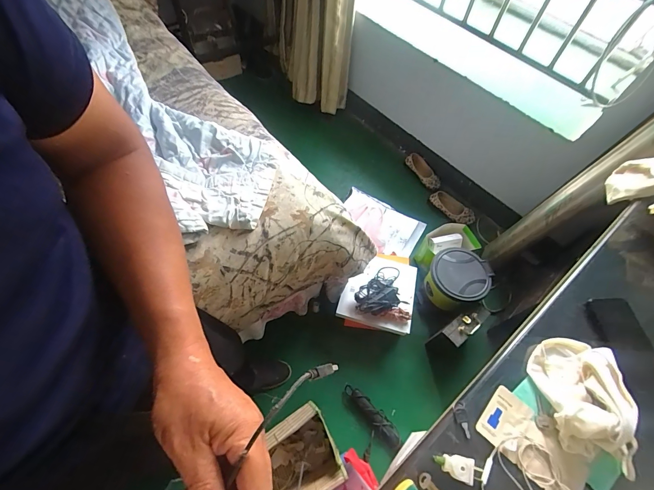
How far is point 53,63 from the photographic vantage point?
0.222m

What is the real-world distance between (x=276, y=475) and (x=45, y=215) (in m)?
1.166

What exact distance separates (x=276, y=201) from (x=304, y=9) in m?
1.527

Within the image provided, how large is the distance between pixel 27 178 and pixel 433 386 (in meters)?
1.339

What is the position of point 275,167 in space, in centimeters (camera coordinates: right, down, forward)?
(-14.0, -21.3, 87.7)

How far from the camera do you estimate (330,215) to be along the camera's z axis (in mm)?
901

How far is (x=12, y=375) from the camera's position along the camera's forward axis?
8.69 inches

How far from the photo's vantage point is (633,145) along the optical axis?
0.966 meters

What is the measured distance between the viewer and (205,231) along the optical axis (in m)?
0.742

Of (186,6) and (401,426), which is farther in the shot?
(186,6)

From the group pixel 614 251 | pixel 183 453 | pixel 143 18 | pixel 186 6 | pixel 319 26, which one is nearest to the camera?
pixel 183 453

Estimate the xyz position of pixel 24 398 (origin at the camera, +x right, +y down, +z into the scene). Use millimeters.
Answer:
(-220, 112, 233)

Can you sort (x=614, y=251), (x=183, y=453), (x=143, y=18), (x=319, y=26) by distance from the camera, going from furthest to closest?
(x=319, y=26)
(x=143, y=18)
(x=614, y=251)
(x=183, y=453)

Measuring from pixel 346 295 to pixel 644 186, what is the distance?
0.917 metres

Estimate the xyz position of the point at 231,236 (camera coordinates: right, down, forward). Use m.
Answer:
(-0.232, -0.021, 0.773)

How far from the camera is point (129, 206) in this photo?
0.299 meters

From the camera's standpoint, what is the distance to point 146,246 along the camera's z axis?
0.976ft

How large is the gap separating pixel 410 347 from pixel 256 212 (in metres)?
0.896

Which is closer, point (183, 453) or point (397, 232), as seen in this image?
point (183, 453)

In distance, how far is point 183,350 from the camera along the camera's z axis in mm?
268

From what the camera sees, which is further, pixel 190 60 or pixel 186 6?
pixel 186 6

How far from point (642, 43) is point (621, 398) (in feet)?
3.882

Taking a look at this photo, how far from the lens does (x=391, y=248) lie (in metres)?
1.595
